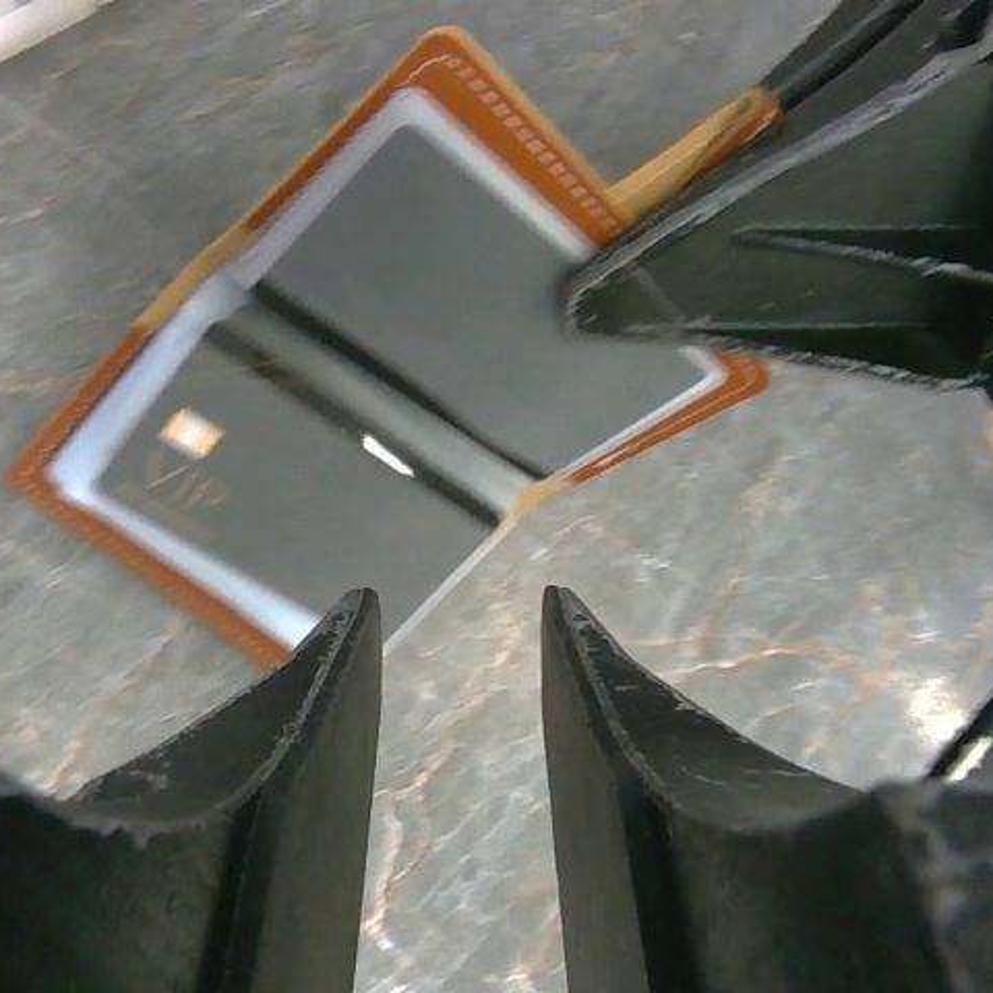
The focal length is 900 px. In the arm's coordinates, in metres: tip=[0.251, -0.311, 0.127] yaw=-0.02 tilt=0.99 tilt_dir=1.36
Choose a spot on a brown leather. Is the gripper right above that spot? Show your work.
Brown leather: at (447, 67)
Spot straight below the gripper: (353, 595)
Gap right in the image ≈ -0.004 m
Gap up in the image ≈ 0.090 m
Image right, in the arm's axes = (cos(yaw), sin(yaw)) = (cos(-0.02), sin(-0.02)) = (1.000, -0.020)
Image up, in the arm's axes = (-sin(yaw), cos(yaw)) = (0.020, 1.000)
Move = gap right × image right + gap up × image up = -0.004 × (1.000, -0.020) + 0.090 × (0.020, 1.000) = (-0.002, 0.090) m
New position = tip + move = (0.251, -0.311) + (-0.002, 0.090) = (0.249, -0.221) m
Length of the move = √((-0.002)² + 0.090²) = 0.090 m
Lined up (within 0.02 m)? 0.090 ≥ 0.02, so no
